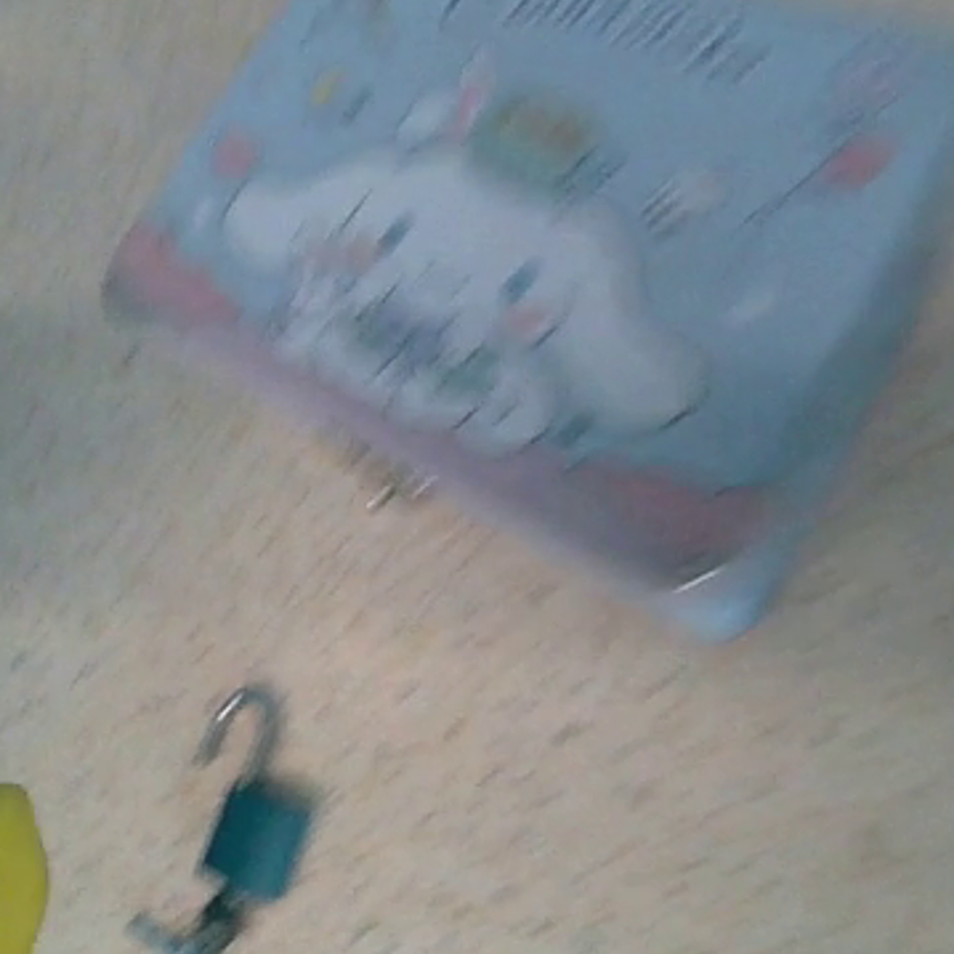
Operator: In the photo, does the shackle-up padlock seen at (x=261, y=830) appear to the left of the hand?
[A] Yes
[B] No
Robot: [A] Yes
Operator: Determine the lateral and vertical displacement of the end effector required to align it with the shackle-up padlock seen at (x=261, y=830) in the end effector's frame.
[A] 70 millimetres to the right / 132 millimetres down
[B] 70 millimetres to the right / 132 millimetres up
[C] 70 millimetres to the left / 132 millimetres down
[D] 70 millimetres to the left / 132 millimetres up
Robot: [C] 70 millimetres to the left / 132 millimetres down
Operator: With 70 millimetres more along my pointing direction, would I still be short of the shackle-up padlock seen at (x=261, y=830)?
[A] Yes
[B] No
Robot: [A] Yes
